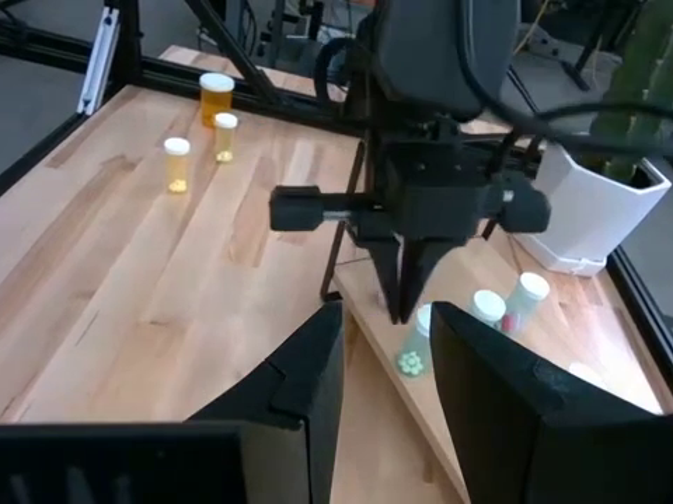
1. From the camera, how far is pixel x=118, y=164?
55 centimeters
2. Find the distance between pixel x=635, y=254 and the camera.
225 centimeters
3. What's the camera depth reading for pixel x=341, y=212?
29 centimeters
4. Any idea how far pixel x=473, y=284 is from pixel x=118, y=164?
43 centimeters
5. Can you tell if pixel x=271, y=448 is closer to the camera than pixel x=226, y=263?
yes
6. need distance pixel x=635, y=254 to pixel x=196, y=81
234 centimeters
7. If you measured from the camera, would pixel x=196, y=81 or pixel x=473, y=284 be closer?
pixel x=473, y=284
